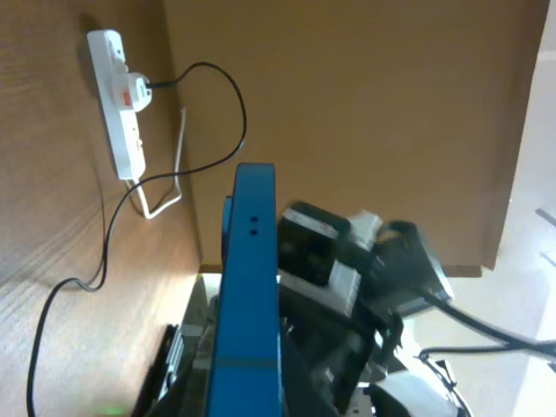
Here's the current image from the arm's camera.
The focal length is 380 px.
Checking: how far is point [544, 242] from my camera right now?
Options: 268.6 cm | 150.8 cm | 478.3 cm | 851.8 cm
268.6 cm
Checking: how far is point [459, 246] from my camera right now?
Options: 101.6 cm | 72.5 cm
101.6 cm
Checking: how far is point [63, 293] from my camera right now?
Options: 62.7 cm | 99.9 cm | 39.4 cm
39.4 cm
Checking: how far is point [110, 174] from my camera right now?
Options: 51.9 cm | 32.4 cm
51.9 cm
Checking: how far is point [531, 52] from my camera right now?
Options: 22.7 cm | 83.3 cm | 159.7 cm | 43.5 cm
83.3 cm
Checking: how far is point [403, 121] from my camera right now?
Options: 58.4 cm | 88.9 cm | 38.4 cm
88.9 cm
